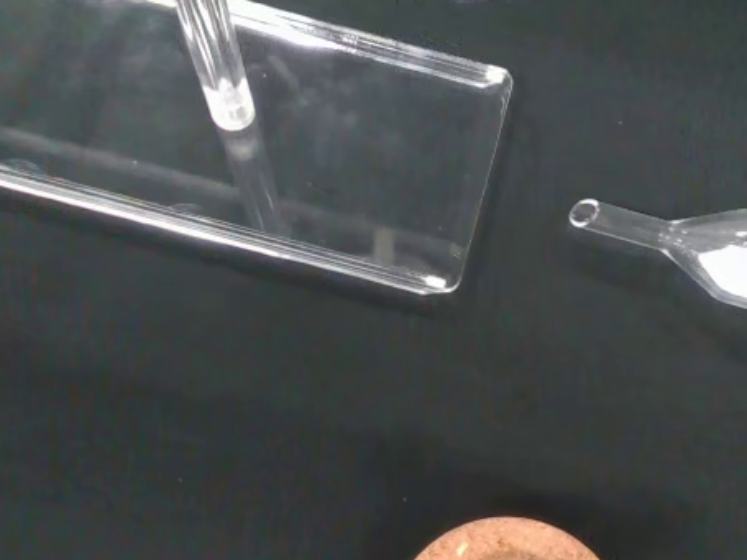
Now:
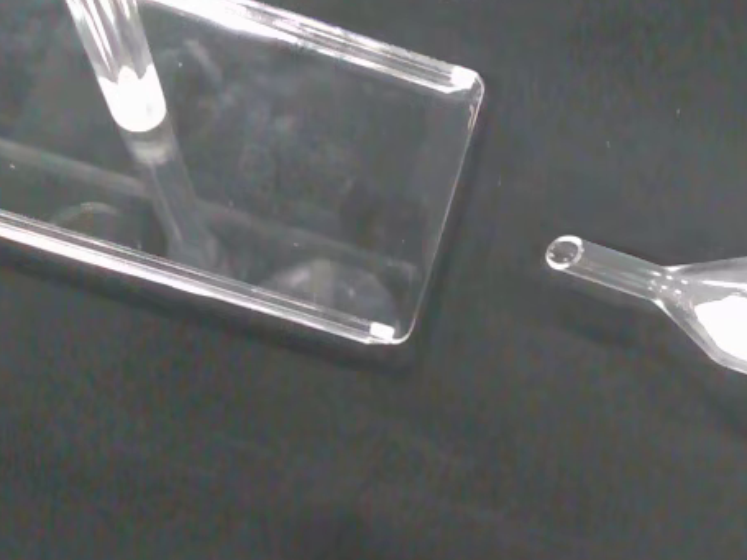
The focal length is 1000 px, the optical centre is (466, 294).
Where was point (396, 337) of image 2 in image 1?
[447, 287]
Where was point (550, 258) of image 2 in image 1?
[573, 218]
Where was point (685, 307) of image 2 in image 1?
[689, 255]
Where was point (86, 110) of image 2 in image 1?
[189, 116]
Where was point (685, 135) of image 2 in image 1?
[685, 112]
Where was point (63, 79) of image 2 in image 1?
[170, 92]
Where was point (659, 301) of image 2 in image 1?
[665, 250]
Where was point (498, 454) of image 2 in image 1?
[533, 379]
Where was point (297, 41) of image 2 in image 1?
[357, 52]
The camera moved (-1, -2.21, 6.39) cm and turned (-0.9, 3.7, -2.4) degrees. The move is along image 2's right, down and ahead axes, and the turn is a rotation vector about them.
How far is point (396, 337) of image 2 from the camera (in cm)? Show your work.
In image 1: (447, 287)
Lens distortion: small
With the camera's turn undone = (447, 287) rotated by (0.9, -3.7, 2.4) degrees = (383, 269)
Disparity in y = 269 - 337 = -68 px
Pixels from centre = 269 - 294 = -25 px
Depth = (focal length · move down - pixels from centre · move ahead) / disparity = (1000 · (-2.21) - (-25) · 6.39) / (-68) = (-2210 - (-159.75)) / (-68) = -2050.25 / (-68) = 30.2 cm
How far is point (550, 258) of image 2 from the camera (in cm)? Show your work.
In image 1: (573, 218)
Lens distortion: small
With the camera's turn undone = (573, 218) rotated by (0.9, -3.7, 2.4) degrees = (512, 206)
Disparity in y = 206 - 258 = -52 px
Pixels from centre = 206 - 294 = -88 px
Depth = (focal length · move down - pixels from centre · move ahead) / disparity = (1000 · (-2.21) - (-88) · 6.39) / (-52) = (-2210 - (-562.32)) / (-52) = -1647.68 / (-52) = 31.7 cm
